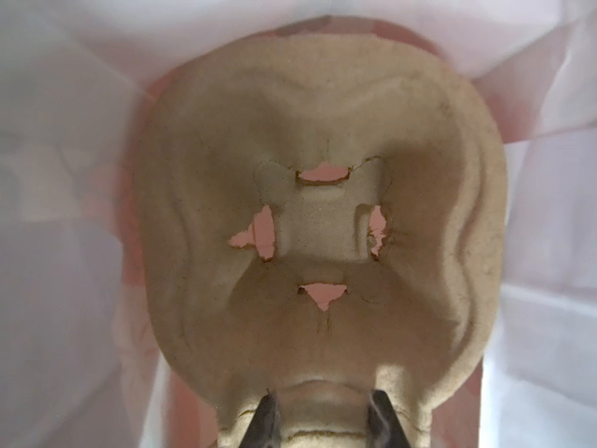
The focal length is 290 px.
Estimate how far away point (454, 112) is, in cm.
8.2
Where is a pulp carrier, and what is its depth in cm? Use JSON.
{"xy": [321, 134], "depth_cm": 9.4}
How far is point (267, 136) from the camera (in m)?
0.092
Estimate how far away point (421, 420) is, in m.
0.093
